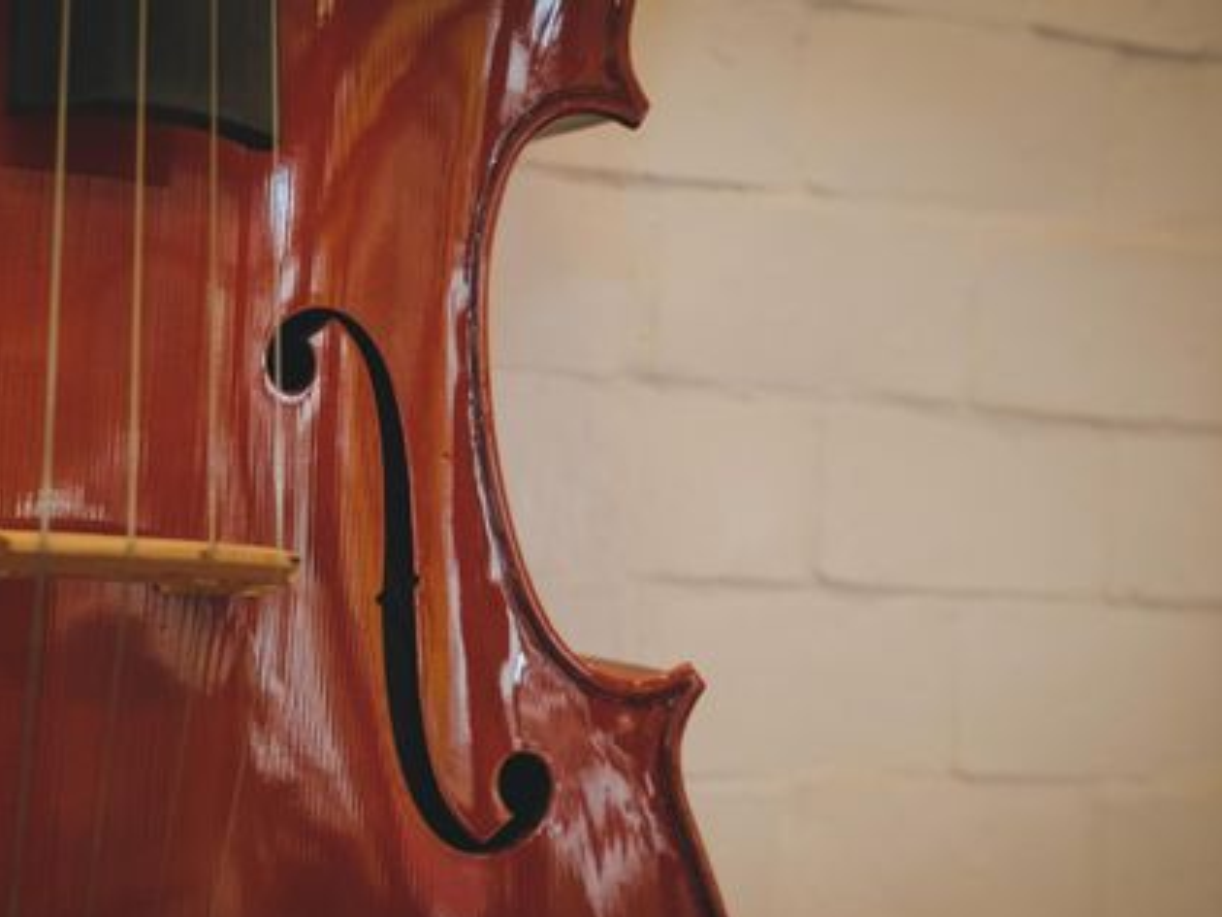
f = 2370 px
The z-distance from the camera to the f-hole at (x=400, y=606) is 54.1 cm.
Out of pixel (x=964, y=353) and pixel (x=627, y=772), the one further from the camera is pixel (x=964, y=353).
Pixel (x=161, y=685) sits 51.7 cm from the camera.
